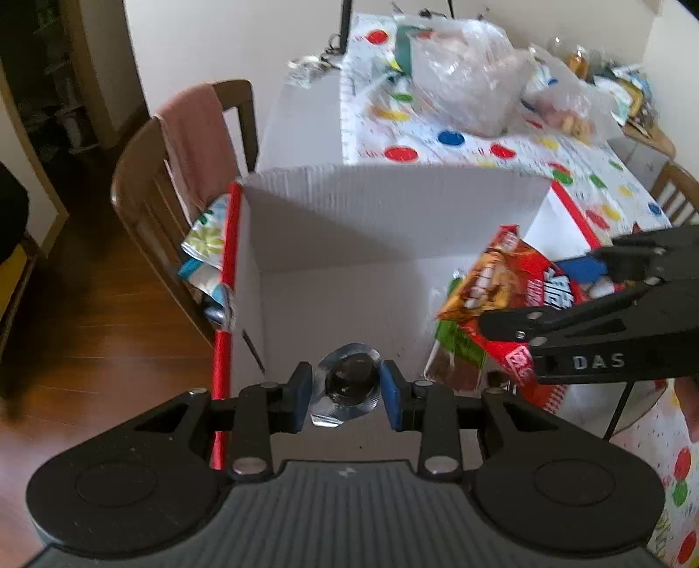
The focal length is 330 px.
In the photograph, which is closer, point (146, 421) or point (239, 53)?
point (146, 421)

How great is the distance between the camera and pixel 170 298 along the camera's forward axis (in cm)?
113.1

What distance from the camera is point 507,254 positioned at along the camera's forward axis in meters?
0.185

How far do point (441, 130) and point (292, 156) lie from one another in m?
0.244

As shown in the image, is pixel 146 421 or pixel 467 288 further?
pixel 467 288

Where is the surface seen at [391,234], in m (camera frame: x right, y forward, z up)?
(0.040, 0.284, 0.050)

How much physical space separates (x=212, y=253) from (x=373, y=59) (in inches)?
22.27

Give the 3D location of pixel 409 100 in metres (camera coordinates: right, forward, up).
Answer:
(0.120, 0.537, 0.362)

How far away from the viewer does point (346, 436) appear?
0.731ft

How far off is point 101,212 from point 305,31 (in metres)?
1.486

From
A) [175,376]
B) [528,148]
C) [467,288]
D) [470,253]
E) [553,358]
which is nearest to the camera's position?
[553,358]

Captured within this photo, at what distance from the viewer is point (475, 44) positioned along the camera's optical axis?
38.5 cm

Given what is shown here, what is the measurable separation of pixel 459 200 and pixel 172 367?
1.049 meters

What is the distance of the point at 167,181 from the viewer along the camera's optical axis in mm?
522

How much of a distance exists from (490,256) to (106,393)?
1249mm

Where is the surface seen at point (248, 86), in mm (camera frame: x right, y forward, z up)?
(-218, 605, 459)

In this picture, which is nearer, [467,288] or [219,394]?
[219,394]

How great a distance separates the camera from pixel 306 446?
8.54 inches

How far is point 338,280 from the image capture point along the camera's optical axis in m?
0.297

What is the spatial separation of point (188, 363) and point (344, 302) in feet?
2.997

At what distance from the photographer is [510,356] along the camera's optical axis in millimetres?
167

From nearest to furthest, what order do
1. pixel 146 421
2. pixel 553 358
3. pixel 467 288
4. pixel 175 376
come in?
1. pixel 146 421
2. pixel 553 358
3. pixel 467 288
4. pixel 175 376

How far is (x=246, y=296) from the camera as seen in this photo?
8.19 inches
